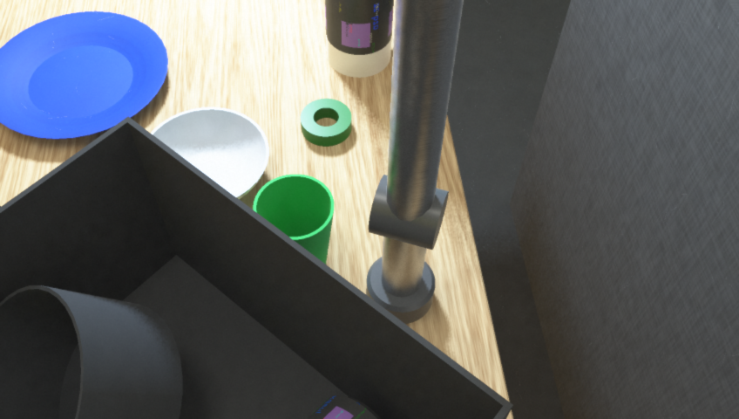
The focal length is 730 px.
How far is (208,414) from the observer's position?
27.77 inches

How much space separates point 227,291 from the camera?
763 millimetres

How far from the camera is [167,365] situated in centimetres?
59.4

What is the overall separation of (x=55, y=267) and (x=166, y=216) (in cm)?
12.0

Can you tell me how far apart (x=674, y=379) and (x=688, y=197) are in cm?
27.4

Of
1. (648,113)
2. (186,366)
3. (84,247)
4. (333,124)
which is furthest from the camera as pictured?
(648,113)

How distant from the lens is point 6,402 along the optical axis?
64.1cm

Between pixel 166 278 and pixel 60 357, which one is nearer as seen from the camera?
pixel 60 357

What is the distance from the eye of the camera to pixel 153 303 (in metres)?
0.773

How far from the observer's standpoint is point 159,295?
77.9cm

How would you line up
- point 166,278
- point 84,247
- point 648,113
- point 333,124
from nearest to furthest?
point 84,247, point 166,278, point 333,124, point 648,113

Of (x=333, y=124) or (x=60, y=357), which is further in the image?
(x=333, y=124)

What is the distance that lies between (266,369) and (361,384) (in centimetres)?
11.7

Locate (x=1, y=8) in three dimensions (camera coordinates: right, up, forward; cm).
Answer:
(-52.6, 28.7, 104.4)

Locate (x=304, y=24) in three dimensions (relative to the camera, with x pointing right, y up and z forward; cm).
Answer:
(-9.2, 26.2, 103.6)

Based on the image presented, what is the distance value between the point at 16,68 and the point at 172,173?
0.461 meters

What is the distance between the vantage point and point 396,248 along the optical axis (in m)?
0.676

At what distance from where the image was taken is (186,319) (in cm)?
76.3

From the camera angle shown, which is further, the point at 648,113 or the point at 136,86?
the point at 648,113

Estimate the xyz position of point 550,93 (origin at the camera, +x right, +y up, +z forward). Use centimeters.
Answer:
(37.8, 24.1, 152.4)

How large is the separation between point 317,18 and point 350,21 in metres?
0.157

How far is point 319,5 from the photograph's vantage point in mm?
1061

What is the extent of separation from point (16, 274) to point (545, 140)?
1.185 m
